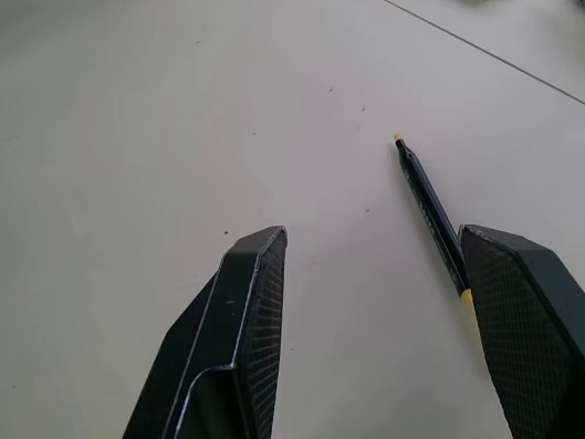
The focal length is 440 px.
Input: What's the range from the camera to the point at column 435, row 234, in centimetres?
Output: 21.1
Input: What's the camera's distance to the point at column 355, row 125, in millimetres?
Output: 278
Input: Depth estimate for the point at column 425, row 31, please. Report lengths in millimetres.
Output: 333
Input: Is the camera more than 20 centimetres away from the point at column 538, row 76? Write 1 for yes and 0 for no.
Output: 1
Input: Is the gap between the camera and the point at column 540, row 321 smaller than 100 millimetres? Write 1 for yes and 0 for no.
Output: 1
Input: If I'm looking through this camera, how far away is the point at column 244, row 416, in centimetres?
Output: 6.4
